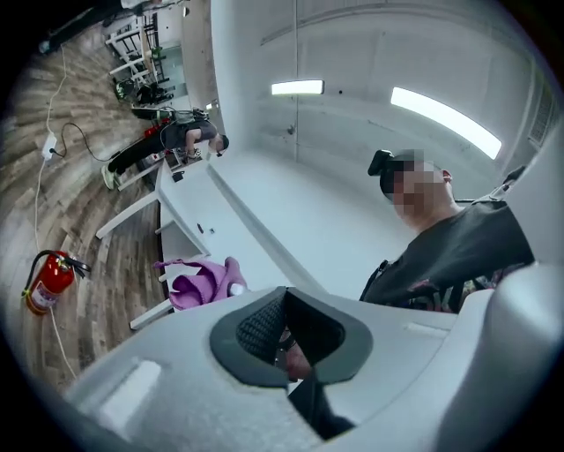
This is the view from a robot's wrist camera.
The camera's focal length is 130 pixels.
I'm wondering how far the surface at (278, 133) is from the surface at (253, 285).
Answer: 3.21 metres.
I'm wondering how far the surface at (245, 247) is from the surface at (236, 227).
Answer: 0.37 metres.
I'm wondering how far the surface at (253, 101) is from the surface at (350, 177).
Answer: 3.12 metres.
